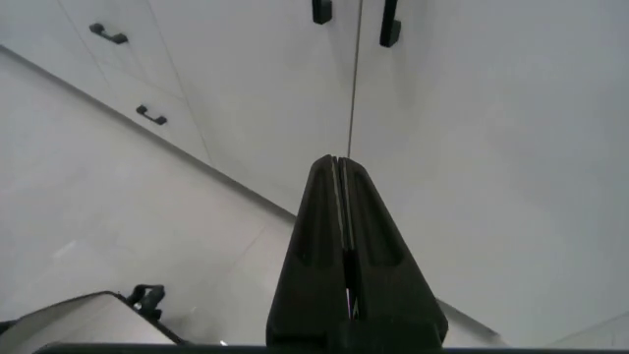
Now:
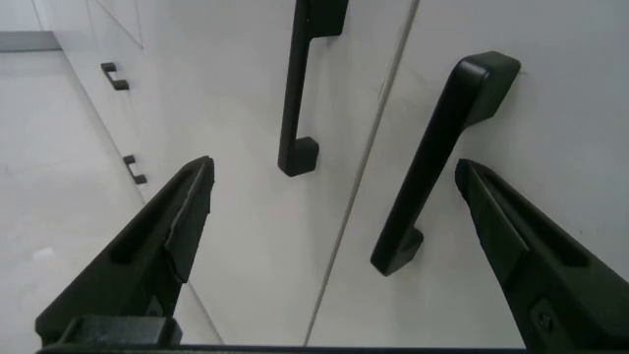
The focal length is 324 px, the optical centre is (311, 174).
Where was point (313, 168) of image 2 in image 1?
[331, 17]
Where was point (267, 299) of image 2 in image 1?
[316, 130]
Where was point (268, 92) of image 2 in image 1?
out of view
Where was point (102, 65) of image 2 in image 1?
[90, 27]
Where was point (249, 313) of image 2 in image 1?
[303, 154]
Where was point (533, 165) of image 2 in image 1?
out of view
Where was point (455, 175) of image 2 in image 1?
out of view
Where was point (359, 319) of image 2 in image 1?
[377, 97]
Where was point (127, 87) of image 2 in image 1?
[126, 39]
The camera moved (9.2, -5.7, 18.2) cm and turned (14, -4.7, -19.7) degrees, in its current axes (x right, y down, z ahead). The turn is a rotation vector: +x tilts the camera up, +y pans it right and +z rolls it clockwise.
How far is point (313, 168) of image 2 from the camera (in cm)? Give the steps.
In image 1: (331, 17)
Lens distortion: small
Without the rotation = (331, 17) rotated by (-14, 4.7, 19.7) degrees = (391, 122)
Disparity in x = 391 - 313 = 78 px
Pixels from centre = 391 - 311 = 80 px
Depth = (focal length × move right - pixels from centre × move ahead) / disparity = (324 × 9.2 - 80 × 18.2) / 78 = (2980.8 - 1456) / 78 = 1524.8 / 78 = 19.5 cm
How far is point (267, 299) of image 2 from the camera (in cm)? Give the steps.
In image 1: (316, 130)
Lens distortion: small
Without the rotation = (316, 130) rotated by (-14, 4.7, 19.7) degrees = (343, 217)
Disparity in y = 217 - 299 = -82 px
Pixels from centre = 217 - 174 = 43 px
Depth = (focal length × move down - pixels from centre × move ahead) / disparity = (324 × (-5.7) - 43 × 18.2) / (-82) = (-1846.8 - 782.6) / (-82) = -2629.4 / (-82) = 32.1 cm
